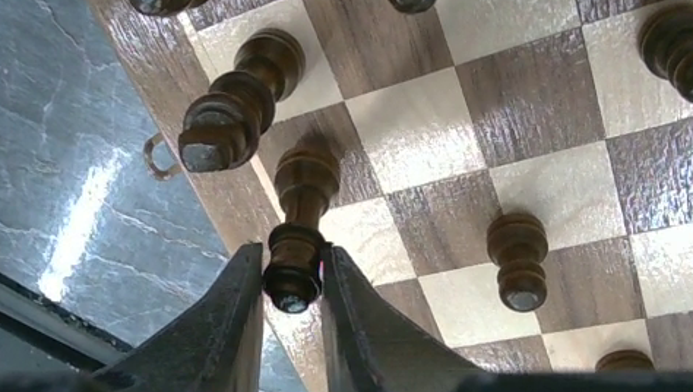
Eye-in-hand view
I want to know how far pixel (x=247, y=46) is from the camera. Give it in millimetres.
155 mm.

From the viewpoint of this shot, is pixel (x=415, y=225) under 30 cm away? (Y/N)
Y.

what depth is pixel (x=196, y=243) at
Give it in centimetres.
23.3 cm.

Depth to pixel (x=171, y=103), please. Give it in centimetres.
17.5 cm.

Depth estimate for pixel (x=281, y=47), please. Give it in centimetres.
15.3 cm.

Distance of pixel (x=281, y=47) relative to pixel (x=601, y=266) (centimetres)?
10.9 cm.

